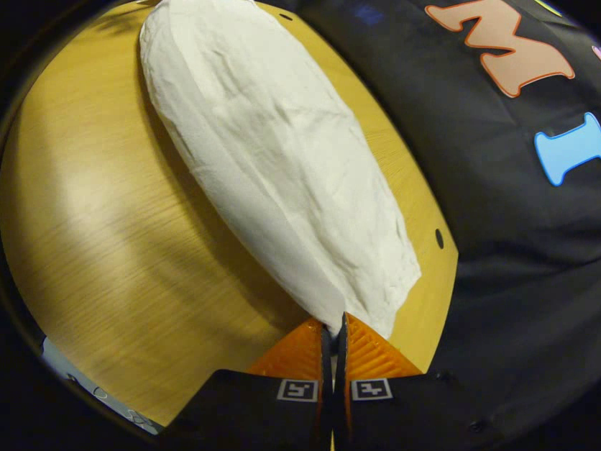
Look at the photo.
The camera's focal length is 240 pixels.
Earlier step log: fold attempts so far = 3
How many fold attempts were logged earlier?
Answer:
3 attempts
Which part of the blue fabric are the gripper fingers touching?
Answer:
The fabric at the gripper fingers is white, not blue.
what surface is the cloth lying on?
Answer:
a light wooden tabletop
Which is closest to the camera between the spot at pixel <482, 264> and the wall cloth at pixel <519, 227>?
Answer:
wall cloth at pixel <519, 227>
Which one is closer up, the spot at pixel <456, 103> or the spot at pixel <456, 231>?
Answer:
spot at pixel <456, 103>
Could you tell me how far apart the spot at pixel <423, 246> and the spot at pixel <456, 231> really are (millimeters)? Digits only.
Answer:
312
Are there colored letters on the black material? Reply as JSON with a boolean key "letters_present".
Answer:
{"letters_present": true}
